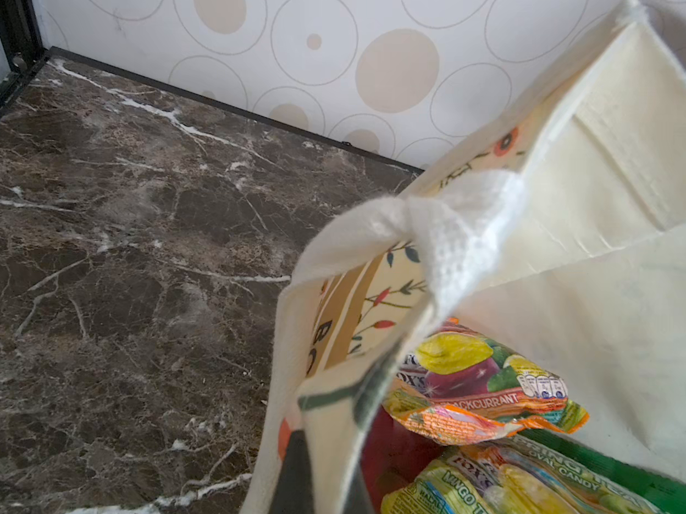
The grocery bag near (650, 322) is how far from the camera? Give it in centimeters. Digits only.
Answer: 21.7
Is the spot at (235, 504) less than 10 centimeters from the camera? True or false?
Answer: false
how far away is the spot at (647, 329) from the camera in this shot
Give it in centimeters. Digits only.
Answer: 22.0
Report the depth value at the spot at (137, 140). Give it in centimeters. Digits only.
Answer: 37.9
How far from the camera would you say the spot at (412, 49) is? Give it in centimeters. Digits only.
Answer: 44.6
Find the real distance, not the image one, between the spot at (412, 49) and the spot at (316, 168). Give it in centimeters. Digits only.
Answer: 17.7
